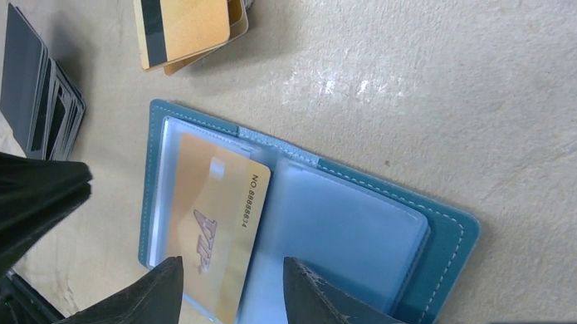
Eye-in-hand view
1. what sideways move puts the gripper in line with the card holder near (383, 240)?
55mm right
